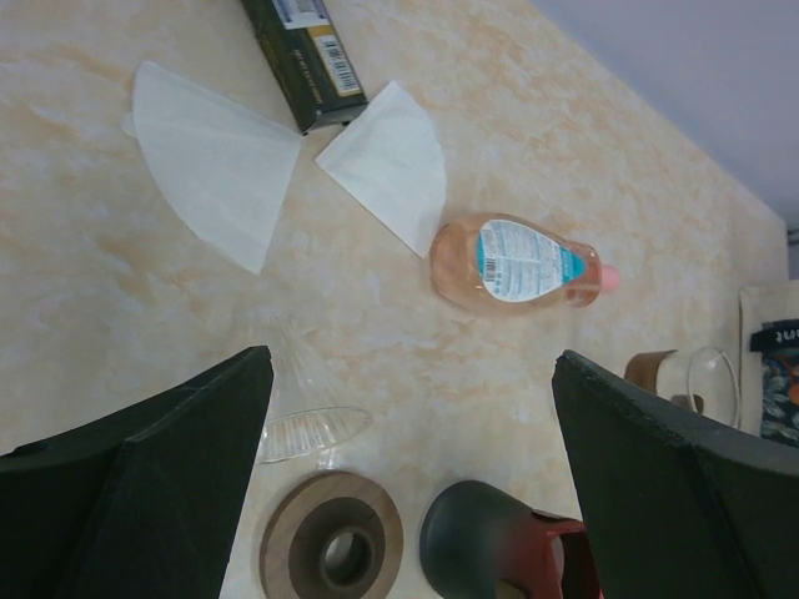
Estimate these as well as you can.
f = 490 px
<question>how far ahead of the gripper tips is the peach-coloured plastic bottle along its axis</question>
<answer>7.5 in in the pointing direction.</answer>
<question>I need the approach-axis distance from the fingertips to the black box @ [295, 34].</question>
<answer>10.9 in.</answer>
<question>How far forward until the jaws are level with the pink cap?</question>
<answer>9.8 in from the fingertips.</answer>
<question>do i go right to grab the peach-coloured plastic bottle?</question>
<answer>Yep.</answer>
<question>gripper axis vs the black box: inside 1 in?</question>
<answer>Nope.</answer>
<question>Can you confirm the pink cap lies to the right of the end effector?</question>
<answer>Yep.</answer>
